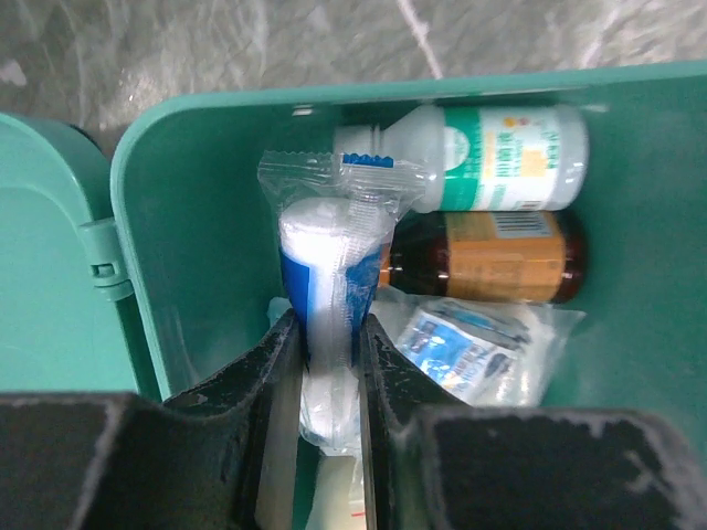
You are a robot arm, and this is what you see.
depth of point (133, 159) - 10 cm.
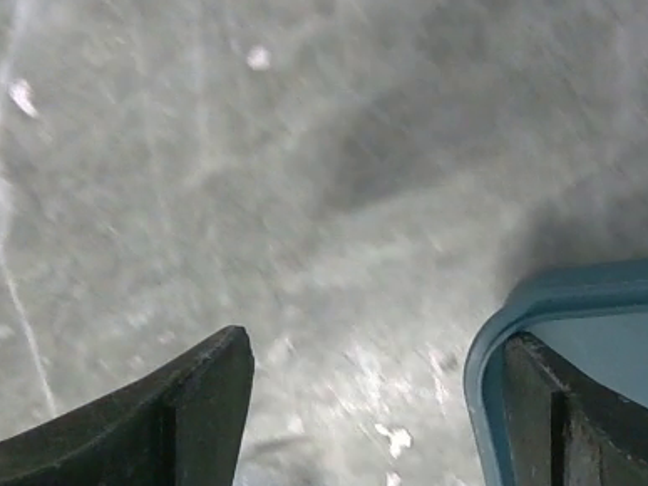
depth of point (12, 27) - 19 cm.
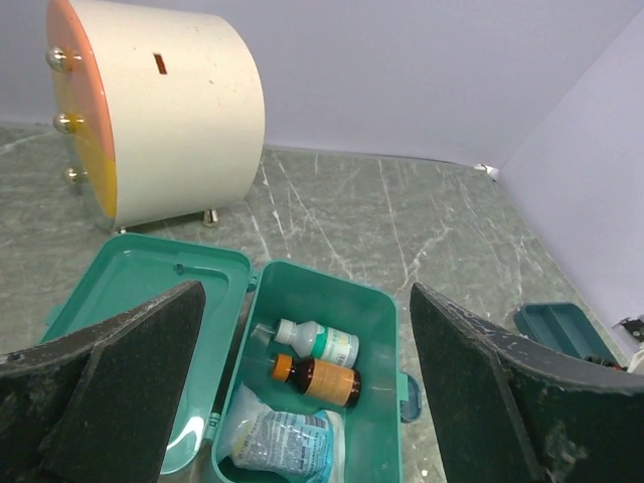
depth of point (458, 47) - 71 cm.
